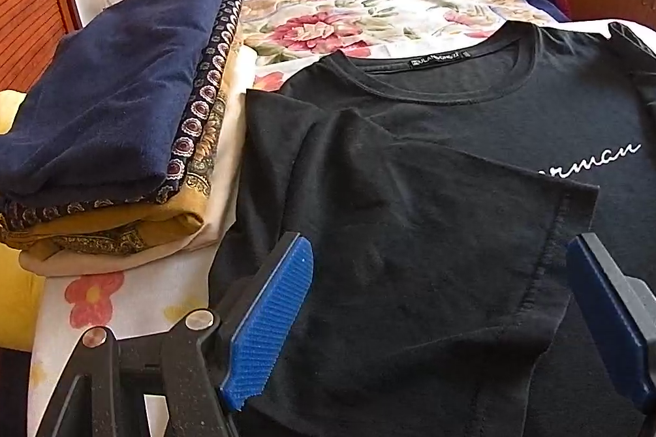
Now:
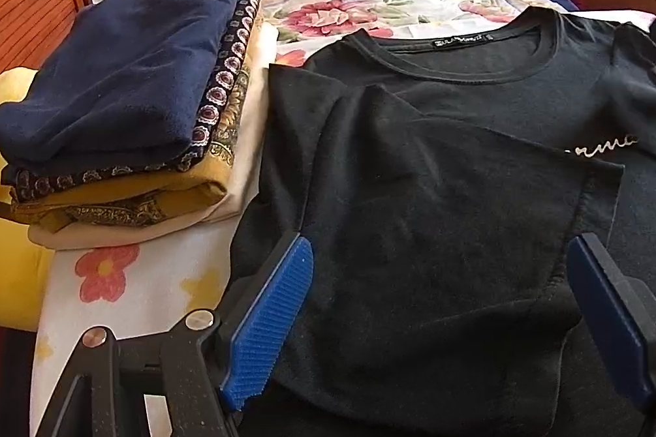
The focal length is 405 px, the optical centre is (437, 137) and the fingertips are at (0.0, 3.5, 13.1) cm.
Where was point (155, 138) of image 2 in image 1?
[131, 173]
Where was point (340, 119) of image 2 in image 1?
[314, 146]
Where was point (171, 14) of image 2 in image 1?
[149, 43]
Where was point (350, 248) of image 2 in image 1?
[325, 276]
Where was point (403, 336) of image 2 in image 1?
[376, 363]
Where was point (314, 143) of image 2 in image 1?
[288, 172]
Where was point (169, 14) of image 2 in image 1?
[148, 43]
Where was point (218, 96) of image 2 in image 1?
[194, 127]
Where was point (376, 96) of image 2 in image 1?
[350, 121]
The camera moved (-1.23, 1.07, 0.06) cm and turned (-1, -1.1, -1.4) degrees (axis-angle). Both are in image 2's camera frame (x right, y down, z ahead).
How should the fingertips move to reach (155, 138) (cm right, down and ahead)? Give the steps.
Same point in image 1: (131, 173)
Lens distortion: too large to triangulate
Depth ≈ 15.8 cm
Right of the camera ≈ -13.4 cm
Down from the camera ≈ 0.0 cm
From the fingertips = (right, down, depth) - fingertips = (-13.4, 0.0, 15.8) - (0.0, 3.5, 13.1) = (-13.4, -3.5, 2.7) cm
Between the fingers? no
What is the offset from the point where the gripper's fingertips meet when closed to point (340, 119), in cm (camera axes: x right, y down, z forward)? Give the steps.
Same point in image 1: (314, 146)
Lens distortion: too large to triangulate
Depth ≈ 24.9 cm
Right of the camera = (x - centre x) · depth / focal length = (340 - 437) · 24.9 / 405 = -6.0 cm
Down from the camera = (y - centre y) · depth / focal length = (119 - 137) · 24.9 / 405 = -1.1 cm
From the fingertips = (right, down, depth) - fingertips = (-6.0, -1.1, 24.9) - (0.0, 3.5, 13.1) = (-6.0, -4.6, 11.8) cm
Between the fingers? no
